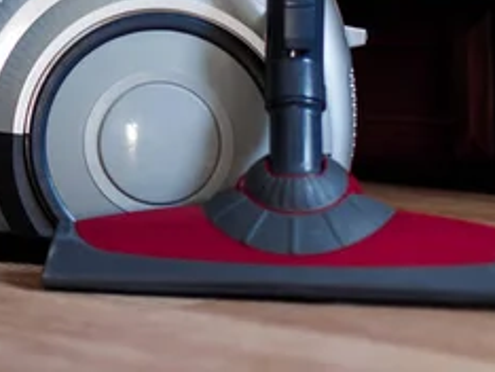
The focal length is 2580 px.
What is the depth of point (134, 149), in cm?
177.0
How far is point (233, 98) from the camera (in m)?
1.76
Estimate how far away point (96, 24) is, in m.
1.78
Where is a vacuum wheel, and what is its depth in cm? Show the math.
Pixel: (147, 117)
Edge pixels: (32, 168), (261, 66)
Apparent size = sqrt((261 - 32)^2 + (168 - 66)^2) = 251 px
True size ≈ 17.1 cm
Depth = focal length * true size / apparent size = 2580 * 17.1 / 251 = 175.8 cm
